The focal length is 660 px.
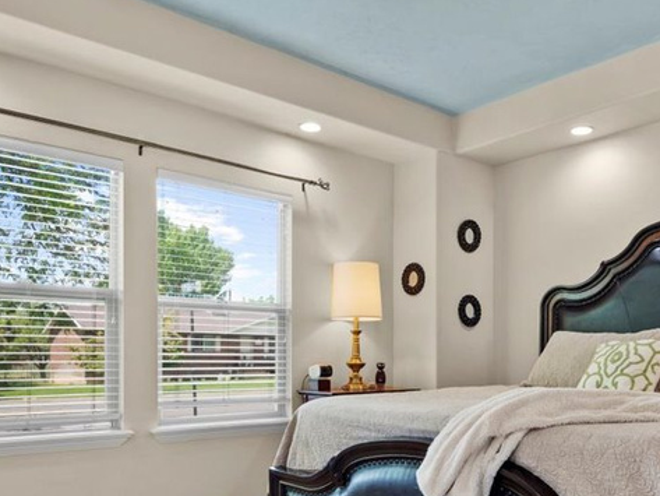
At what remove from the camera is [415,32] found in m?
3.58

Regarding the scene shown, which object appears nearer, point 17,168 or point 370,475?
point 370,475

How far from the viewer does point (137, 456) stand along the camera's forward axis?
3610mm

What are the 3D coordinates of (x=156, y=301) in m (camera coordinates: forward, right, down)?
(3.80, -0.95, 0.31)

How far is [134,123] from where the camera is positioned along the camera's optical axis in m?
3.86

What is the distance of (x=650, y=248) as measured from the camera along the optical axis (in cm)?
383

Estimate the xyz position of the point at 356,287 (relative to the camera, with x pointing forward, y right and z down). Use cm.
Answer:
(424, 18, 26)

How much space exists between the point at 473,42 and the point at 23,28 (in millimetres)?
2155

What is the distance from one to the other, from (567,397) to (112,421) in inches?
98.3

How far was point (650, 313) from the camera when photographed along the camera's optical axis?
3721 millimetres

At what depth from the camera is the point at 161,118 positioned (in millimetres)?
3965

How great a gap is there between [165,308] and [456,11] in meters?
2.21

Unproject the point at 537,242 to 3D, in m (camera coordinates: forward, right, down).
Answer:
(4.59, 1.49, -0.03)

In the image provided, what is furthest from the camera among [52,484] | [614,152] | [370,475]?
[614,152]

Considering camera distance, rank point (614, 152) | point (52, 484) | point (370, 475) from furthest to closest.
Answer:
point (614, 152) → point (52, 484) → point (370, 475)

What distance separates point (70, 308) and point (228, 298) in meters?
0.90

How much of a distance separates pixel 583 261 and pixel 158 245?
2.67 meters

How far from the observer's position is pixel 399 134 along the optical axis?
4415mm

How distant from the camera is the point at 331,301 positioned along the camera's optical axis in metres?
4.48

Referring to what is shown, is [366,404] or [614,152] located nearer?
[366,404]

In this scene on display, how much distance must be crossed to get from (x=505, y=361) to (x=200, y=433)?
225cm

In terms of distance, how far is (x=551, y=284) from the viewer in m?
4.44
